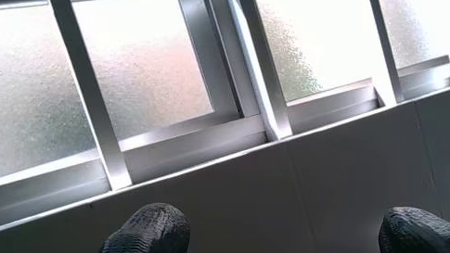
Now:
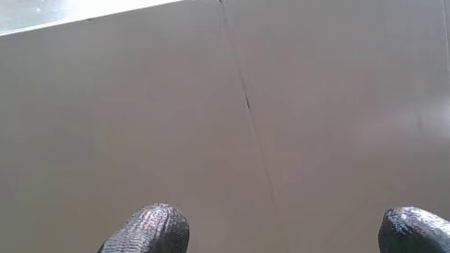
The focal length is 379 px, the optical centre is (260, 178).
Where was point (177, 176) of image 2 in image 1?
out of view
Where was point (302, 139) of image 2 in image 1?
out of view
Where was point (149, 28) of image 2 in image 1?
[22, 237]
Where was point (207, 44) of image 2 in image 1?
[68, 241]
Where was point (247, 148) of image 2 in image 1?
out of view
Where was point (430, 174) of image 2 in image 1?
out of view
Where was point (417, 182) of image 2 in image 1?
out of view
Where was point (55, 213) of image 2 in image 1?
out of view
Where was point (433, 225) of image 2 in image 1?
on the gripper
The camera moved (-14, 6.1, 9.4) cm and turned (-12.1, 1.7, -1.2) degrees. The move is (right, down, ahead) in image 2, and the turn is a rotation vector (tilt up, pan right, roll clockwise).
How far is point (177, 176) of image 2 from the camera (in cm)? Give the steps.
Match in image 1: out of view, so can't triangulate
Estimated depth: about 23.1 cm
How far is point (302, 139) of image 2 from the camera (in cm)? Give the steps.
Match in image 1: out of view, so can't triangulate
Estimated depth: about 26.9 cm
